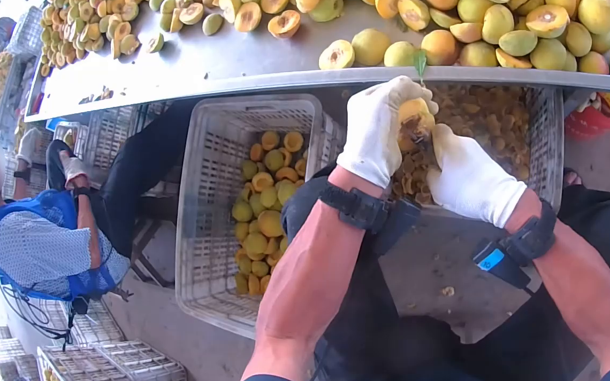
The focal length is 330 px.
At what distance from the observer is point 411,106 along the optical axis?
337 millimetres

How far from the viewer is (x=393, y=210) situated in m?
0.349

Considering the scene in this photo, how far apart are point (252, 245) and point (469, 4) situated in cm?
73.0

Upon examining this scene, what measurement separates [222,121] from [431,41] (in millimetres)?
596

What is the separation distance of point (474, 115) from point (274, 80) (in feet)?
1.541

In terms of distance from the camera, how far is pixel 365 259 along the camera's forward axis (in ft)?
1.265

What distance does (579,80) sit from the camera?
0.966ft

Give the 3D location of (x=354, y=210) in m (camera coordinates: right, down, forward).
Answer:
(0.049, 0.020, 0.328)

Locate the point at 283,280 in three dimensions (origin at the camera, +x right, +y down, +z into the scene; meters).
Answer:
(-0.025, 0.096, 0.344)

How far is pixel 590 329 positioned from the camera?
219 millimetres

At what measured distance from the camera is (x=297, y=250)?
0.349m

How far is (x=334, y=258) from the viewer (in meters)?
0.340

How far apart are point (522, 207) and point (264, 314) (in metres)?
0.291

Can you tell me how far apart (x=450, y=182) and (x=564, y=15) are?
0.942ft

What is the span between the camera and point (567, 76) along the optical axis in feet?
0.993

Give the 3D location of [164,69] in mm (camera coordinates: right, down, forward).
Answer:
(-338, -264, 675)

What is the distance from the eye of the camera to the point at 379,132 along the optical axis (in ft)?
1.044

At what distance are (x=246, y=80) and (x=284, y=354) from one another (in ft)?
1.393
